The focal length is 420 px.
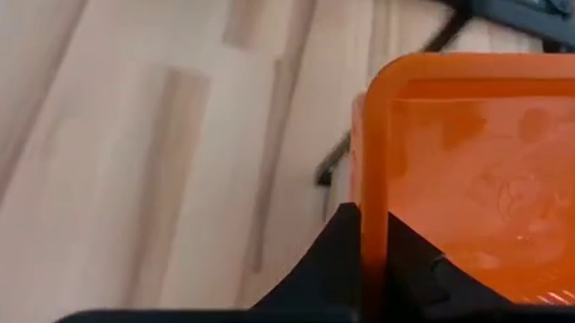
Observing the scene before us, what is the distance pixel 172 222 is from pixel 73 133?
82 millimetres

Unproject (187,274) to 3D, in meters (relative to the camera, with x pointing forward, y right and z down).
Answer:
(0.254, -0.058, 0.065)

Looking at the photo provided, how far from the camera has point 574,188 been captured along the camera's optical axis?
0.506ft

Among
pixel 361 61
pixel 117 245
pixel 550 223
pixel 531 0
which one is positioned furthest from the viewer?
pixel 531 0

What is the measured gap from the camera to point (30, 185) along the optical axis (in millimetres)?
253

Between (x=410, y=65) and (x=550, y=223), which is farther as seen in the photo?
(x=550, y=223)

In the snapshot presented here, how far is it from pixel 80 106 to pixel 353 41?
204mm

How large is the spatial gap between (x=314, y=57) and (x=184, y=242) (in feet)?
0.54

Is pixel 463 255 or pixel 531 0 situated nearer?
pixel 463 255

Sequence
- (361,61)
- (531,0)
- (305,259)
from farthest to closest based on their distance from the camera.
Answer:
(531,0) → (361,61) → (305,259)

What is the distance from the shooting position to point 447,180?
0.15 m

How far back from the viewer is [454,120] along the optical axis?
148 millimetres

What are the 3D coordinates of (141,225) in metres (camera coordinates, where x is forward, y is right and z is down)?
(0.258, -0.085, 0.038)

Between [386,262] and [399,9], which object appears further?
[399,9]

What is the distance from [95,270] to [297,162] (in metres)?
0.14

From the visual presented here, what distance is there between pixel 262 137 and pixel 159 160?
6.8 cm

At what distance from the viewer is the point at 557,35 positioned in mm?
377

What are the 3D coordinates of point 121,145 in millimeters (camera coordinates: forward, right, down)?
(272, -102, -10)

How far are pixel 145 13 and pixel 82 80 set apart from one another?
0.07 m

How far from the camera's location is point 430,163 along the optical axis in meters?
0.15

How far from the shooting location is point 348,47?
13.16 inches

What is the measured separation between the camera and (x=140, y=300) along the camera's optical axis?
245 mm

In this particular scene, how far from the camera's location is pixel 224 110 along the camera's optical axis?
29.4 cm
